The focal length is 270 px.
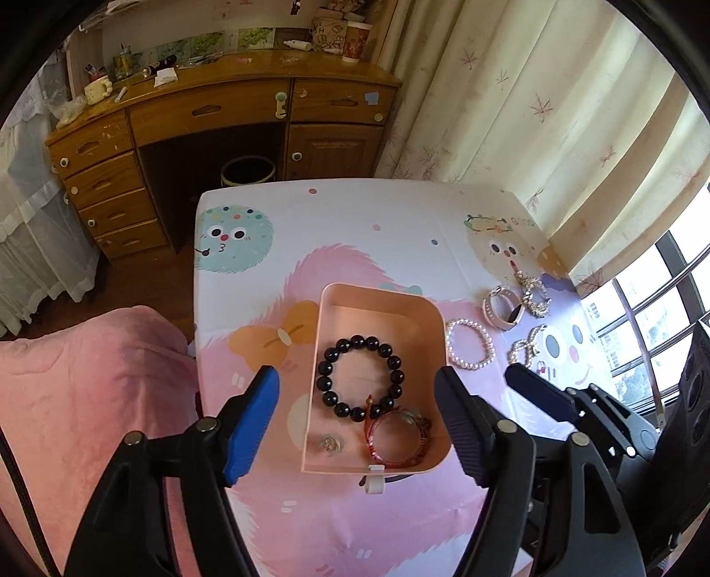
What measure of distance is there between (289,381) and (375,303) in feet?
0.405

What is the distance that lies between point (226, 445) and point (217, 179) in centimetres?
124.9

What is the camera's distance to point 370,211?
15.58 inches

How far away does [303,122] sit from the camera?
0.710 meters

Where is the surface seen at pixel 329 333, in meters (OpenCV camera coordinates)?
(-0.025, 0.035, 0.288)

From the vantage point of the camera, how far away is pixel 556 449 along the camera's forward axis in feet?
0.208

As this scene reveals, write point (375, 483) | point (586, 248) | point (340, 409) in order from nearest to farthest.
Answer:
1. point (375, 483)
2. point (340, 409)
3. point (586, 248)

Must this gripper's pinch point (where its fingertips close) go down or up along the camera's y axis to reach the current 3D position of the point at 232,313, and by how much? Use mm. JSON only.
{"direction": "up", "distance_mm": 22}

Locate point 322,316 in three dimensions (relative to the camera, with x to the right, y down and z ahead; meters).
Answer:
(-0.033, 0.016, 0.293)

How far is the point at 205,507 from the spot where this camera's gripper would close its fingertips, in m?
0.094

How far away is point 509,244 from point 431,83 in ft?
1.745

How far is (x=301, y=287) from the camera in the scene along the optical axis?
1.016 feet

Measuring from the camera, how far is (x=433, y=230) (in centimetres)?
40.6

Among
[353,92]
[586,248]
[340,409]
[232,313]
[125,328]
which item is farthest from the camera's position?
[353,92]

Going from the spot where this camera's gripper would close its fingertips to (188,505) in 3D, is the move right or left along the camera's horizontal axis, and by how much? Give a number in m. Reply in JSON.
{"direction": "left", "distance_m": 0.040}

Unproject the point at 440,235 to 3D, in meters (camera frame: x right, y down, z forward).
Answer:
(0.136, -0.103, 0.404)

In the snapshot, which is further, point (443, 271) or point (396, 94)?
point (396, 94)

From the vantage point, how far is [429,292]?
34.5 cm

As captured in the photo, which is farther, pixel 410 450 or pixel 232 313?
pixel 232 313

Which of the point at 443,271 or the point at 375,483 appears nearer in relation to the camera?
the point at 375,483

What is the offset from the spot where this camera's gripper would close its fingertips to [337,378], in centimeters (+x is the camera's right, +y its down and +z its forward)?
(-1.5, 4.3, 13.7)

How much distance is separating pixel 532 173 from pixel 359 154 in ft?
2.010

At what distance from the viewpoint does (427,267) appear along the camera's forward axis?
36.5 cm

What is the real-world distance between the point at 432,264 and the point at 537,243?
30.6cm

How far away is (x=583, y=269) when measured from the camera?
16.33 inches

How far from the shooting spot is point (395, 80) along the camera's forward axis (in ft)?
2.142

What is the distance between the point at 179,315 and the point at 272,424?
2.774 feet
